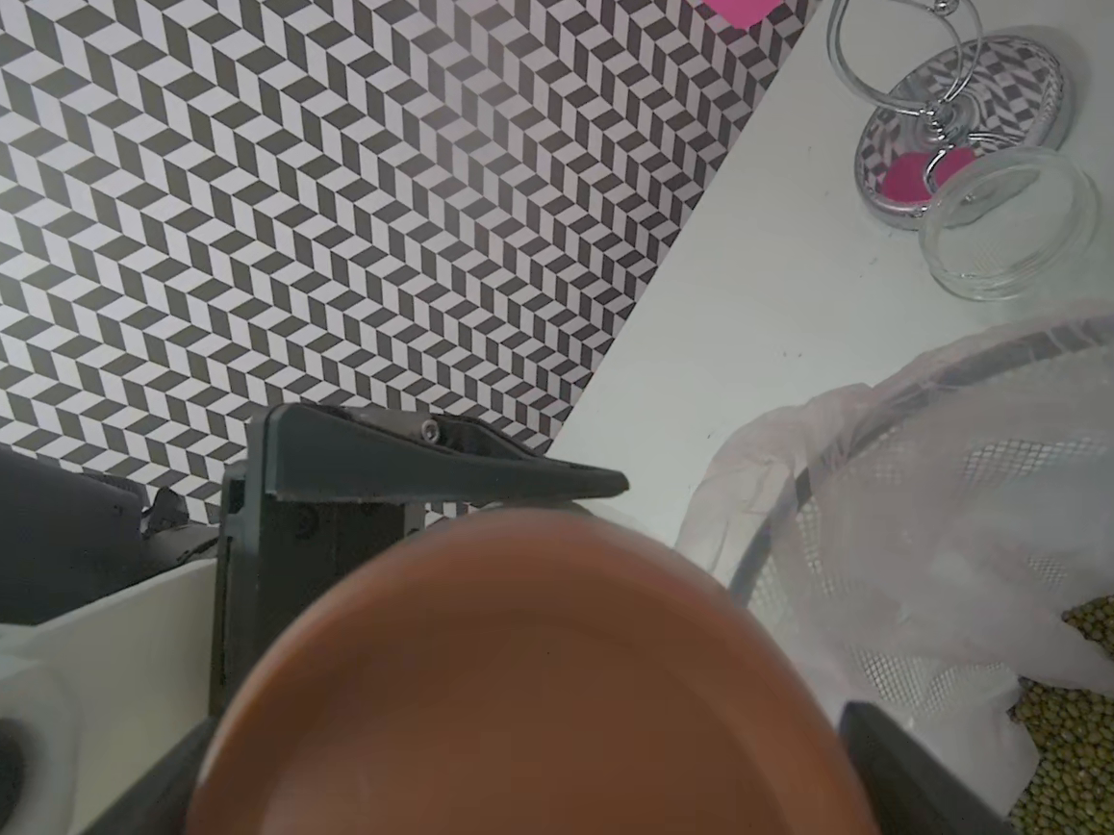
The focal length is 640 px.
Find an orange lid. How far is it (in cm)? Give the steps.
Location: (524, 725)
Endpoints: (222, 720), (826, 720)
Apparent span = 826 - 222 = 604 px
Actual span ~ 7.0 cm
Distance = focal length * actual span / apparent span = 640 * 7.0 / 604 = 7.4 cm
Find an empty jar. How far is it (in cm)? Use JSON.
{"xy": [1010, 226], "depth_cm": 44.7}
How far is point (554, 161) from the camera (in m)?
0.706
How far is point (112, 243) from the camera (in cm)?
57.2
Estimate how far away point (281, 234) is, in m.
0.625
